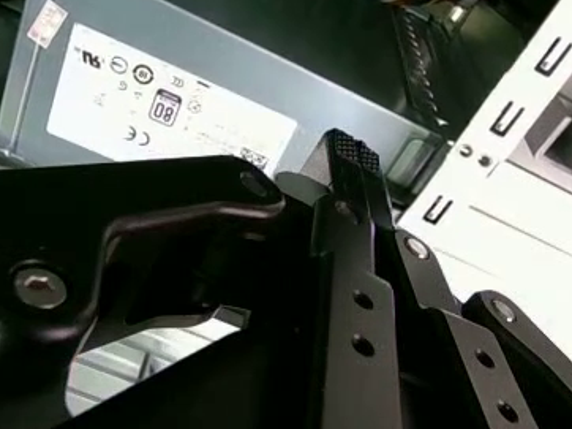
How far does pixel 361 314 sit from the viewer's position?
0.091 m

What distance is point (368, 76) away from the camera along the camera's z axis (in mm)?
221

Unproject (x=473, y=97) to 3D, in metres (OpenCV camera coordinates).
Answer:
(0.070, -0.044, 0.233)

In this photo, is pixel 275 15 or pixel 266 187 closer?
pixel 266 187

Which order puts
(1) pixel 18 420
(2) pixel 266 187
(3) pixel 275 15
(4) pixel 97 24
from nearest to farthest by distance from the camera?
(1) pixel 18 420, (2) pixel 266 187, (4) pixel 97 24, (3) pixel 275 15

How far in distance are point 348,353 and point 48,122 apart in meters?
0.170

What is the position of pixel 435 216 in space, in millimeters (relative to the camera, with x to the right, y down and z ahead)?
(50, 1, 208)

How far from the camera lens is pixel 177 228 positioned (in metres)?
0.099

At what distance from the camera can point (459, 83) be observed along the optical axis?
25.0 centimetres

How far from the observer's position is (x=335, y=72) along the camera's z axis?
209 millimetres

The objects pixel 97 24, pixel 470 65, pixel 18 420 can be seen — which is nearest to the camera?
pixel 18 420

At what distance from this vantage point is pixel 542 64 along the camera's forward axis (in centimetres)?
17.6

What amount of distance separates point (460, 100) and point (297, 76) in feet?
0.240

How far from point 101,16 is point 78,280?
14.1cm

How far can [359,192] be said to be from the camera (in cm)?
13.7

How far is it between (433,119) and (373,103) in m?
0.026

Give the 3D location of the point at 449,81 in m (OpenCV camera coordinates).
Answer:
(0.068, -0.055, 0.256)

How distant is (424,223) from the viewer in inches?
8.28

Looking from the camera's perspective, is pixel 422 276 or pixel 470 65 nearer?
pixel 422 276

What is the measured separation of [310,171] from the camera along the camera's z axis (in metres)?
0.154

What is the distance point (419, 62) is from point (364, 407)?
8.38 inches

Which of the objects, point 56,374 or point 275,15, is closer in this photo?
point 56,374

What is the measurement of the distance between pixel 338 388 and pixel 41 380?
0.113ft
